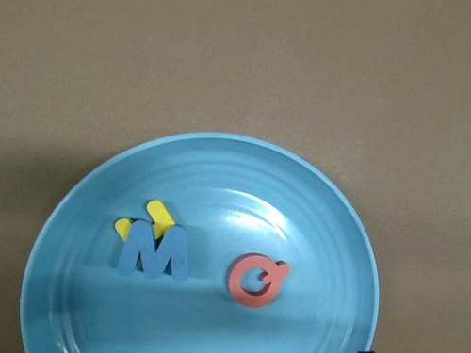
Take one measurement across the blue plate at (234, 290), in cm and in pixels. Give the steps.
True size ~ 19.3 cm
Opposite edges: (22, 290), (378, 290)
Size in the image = 378 - 22 = 356 px
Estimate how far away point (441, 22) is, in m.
0.236
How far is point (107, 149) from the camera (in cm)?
20.6
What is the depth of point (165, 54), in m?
0.205
